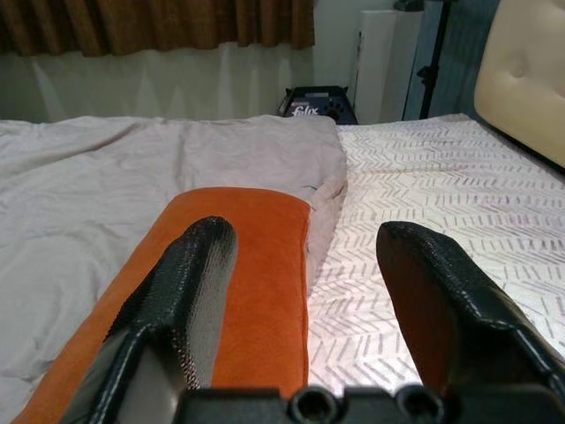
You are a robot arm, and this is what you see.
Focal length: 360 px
> What's the camera depth reading for the surface at <259, 199>?
A: 0.245 metres
B: 0.535 metres
B
> What's the camera depth reading for the surface at <478, 74>?
A: 0.531 metres
B: 1.012 metres
B
> What's the camera depth reading for the surface at <483, 121>?
A: 0.752 metres
B: 1.069 metres
C: 1.520 metres
B
> What's the camera depth reading for the surface at <406, 374>?
A: 0.252 metres
B: 0.414 metres
B
